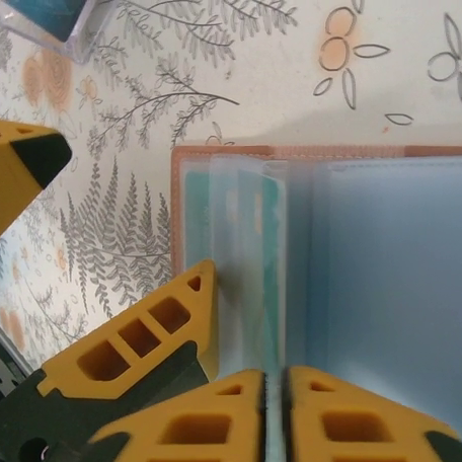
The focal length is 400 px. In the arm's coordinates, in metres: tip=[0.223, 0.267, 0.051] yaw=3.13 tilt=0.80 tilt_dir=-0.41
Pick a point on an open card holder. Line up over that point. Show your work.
Open card holder: pixel (435, 305)
Where the gripper would land: (356, 342)
Offset right in the image ≈ 0.023 m
Offset up in the image ≈ 0.016 m
Image right, in the arm's axes = (cos(yaw), sin(yaw)) = (cos(3.13), sin(3.13)) = (-1.000, 0.012)
Image up, in the arm's axes = (-sin(yaw), cos(yaw)) = (-0.012, -1.000)
Move = offset right · image right + offset up · image up = 0.023 · (-1.000, 0.012) + 0.016 · (-0.012, -1.000) = (-0.023, -0.016) m
New position = tip + move = (0.223, 0.267) + (-0.023, -0.016) = (0.200, 0.251) m
Length of the move = √((-0.023)² + (-0.016)²) = 0.028 m
Already lined up (within 0.02 m)? 0.028 ≥ 0.02, so no
